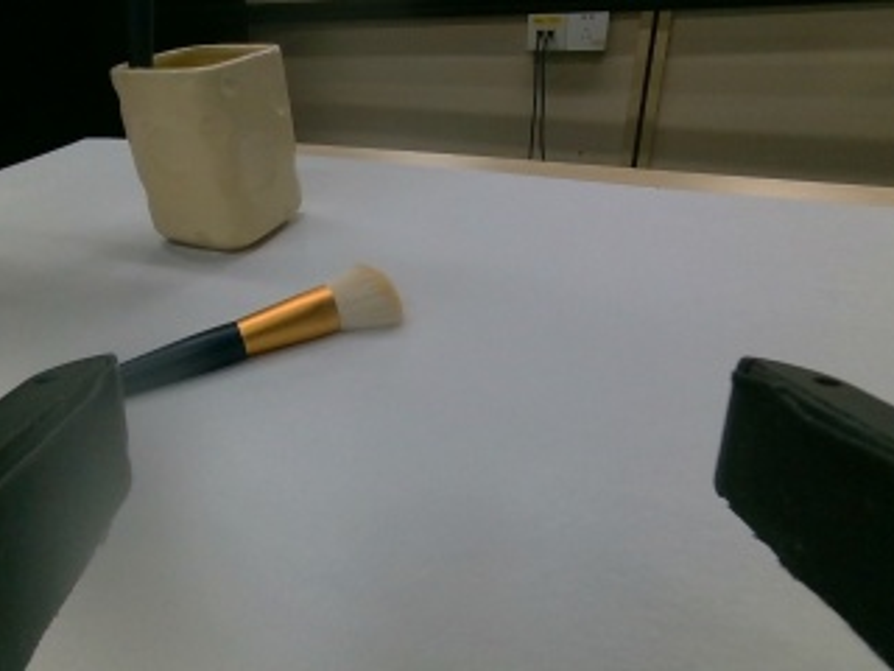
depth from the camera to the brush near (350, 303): 0.282 m
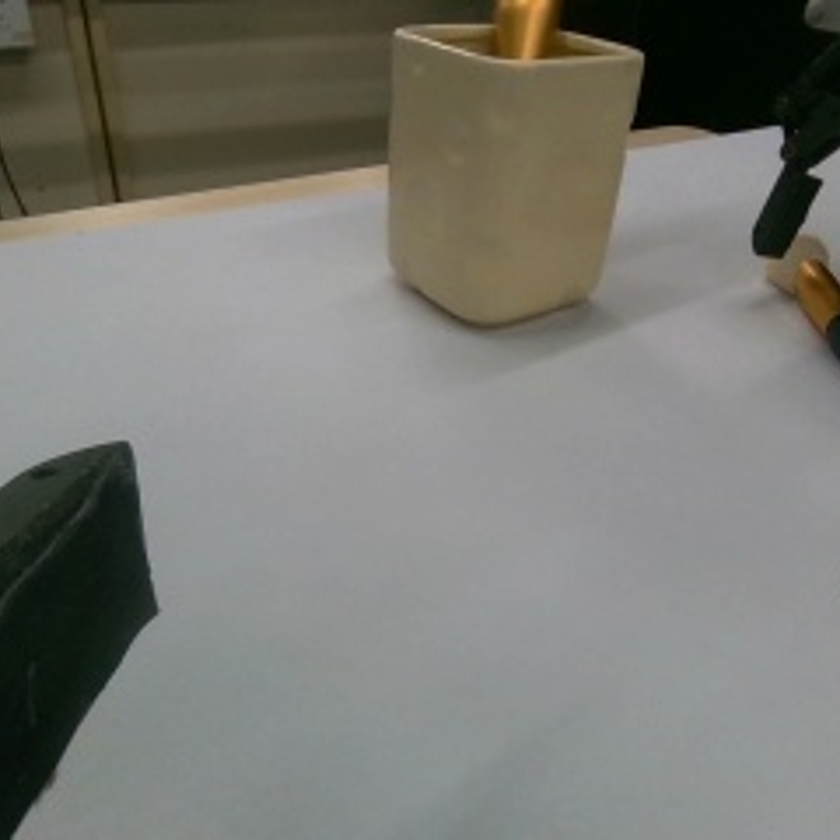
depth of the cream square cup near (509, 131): 0.277 m
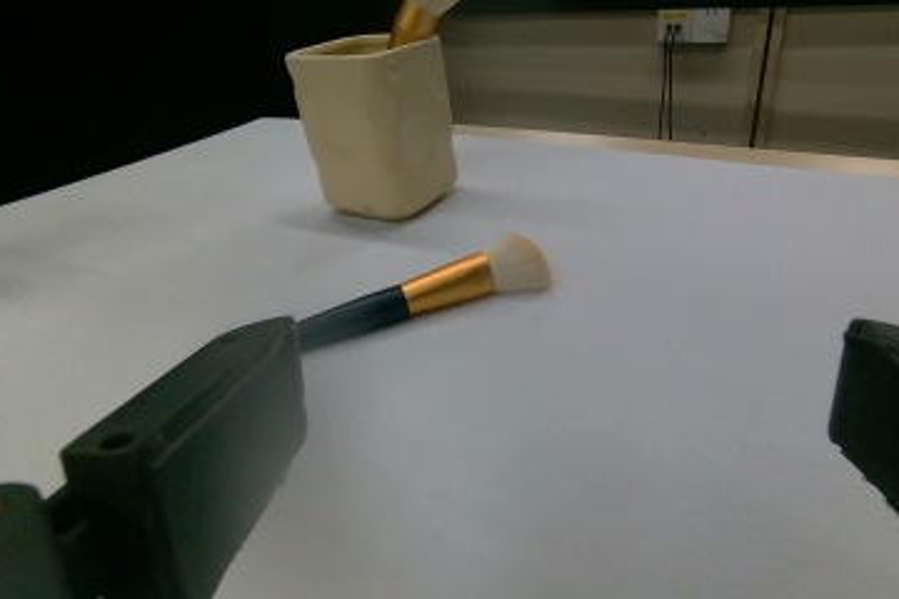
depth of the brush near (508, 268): 0.280 m
